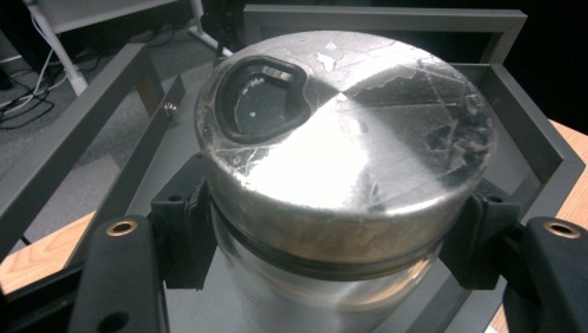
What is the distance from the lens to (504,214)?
0.074 metres

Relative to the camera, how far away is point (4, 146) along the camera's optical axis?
1299 mm

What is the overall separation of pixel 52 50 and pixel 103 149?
0.741 meters

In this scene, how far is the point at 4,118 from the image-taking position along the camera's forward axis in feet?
4.674

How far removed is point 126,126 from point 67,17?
0.600 m

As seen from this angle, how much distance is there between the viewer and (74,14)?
1426mm

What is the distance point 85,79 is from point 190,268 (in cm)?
196.7

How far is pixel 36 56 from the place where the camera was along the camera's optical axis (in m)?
1.549

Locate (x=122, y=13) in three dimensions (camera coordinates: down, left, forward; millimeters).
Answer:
(-811, 906, 1576)

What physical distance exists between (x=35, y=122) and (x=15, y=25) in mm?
491

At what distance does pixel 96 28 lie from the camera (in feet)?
5.785

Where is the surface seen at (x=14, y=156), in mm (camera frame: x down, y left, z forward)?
(-45, 1181, 1262)

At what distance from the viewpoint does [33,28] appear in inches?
58.98

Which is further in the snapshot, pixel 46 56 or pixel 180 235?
pixel 46 56

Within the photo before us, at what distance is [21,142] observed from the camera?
132.0cm

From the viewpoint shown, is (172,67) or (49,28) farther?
(172,67)

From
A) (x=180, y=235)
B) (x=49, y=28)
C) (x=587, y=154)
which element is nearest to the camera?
(x=180, y=235)
